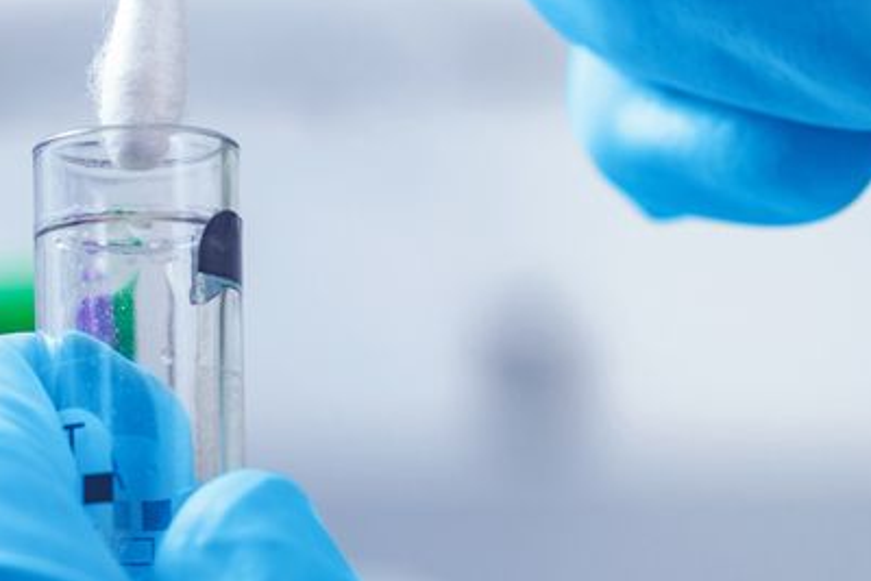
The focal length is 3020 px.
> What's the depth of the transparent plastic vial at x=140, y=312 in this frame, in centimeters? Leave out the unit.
18.2
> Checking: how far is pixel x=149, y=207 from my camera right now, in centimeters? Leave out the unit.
18.0
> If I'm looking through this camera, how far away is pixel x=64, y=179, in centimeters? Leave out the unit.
18.0
